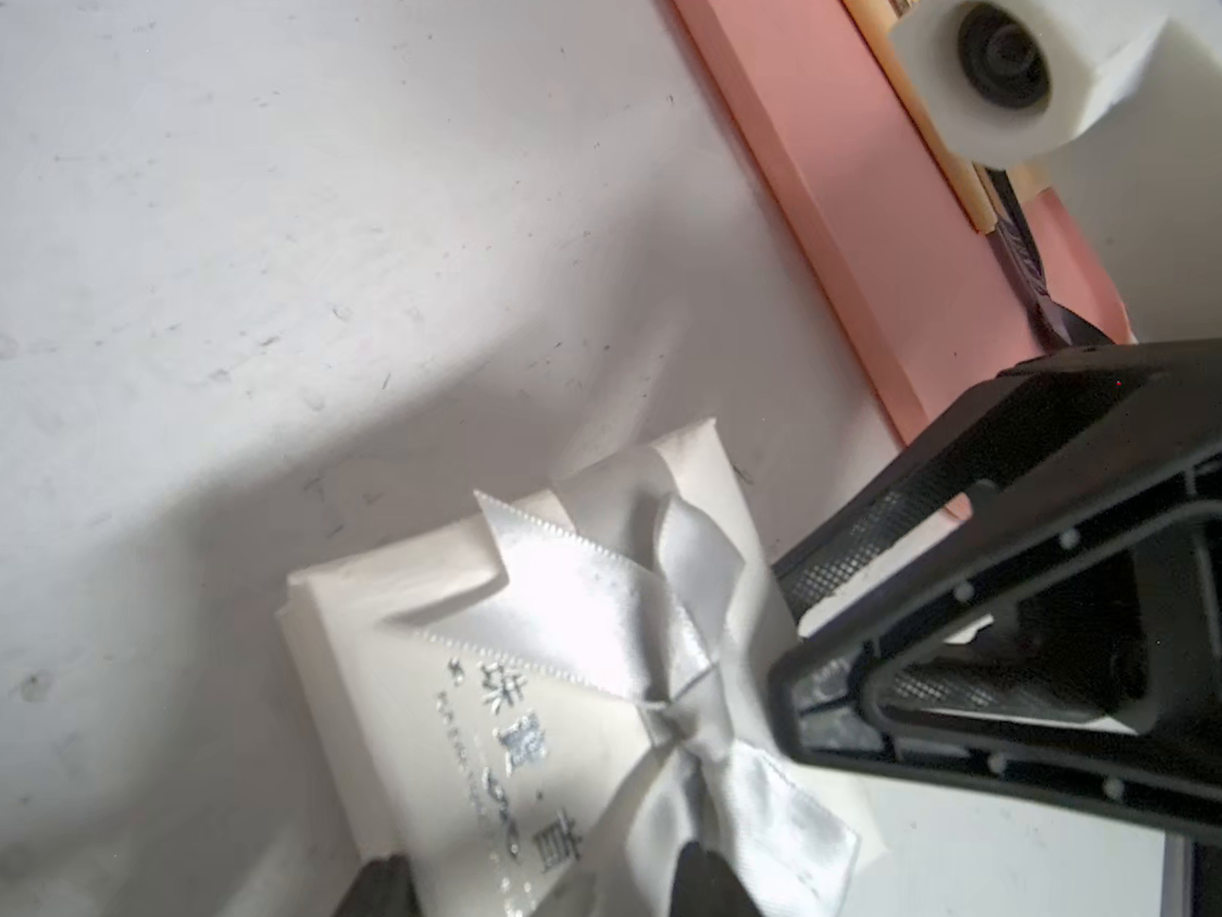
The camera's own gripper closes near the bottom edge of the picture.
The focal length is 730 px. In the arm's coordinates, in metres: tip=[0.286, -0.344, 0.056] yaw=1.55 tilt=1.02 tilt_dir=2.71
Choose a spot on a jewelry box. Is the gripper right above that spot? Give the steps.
Jewelry box: at (522, 705)
Where the gripper would land: (541, 885)
Offset right in the picture ≈ -0.004 m
Offset up in the picture ≈ 0.020 m
Picture right, in the arm's axes = (cos(yaw), sin(yaw)) = (cos(1.55), sin(1.55)) = (0.021, 1.000)
Picture up, in the arm's axes = (-sin(yaw), cos(yaw)) = (-1.000, 0.021)
Move = offset right * picture right + offset up * picture up = -0.004 * (0.021, 1.000) + 0.020 * (-1.000, 0.021) = (-0.020, -0.004) m
Target = tip + move = (0.286, -0.344) + (-0.020, -0.004) = (0.266, -0.348) m
Length of the move = sqrt((-0.020)^2 + (-0.004)^2) = 0.02040 m
Lined up (within 0.02 m)? 0.02040 >= 0.02, so no
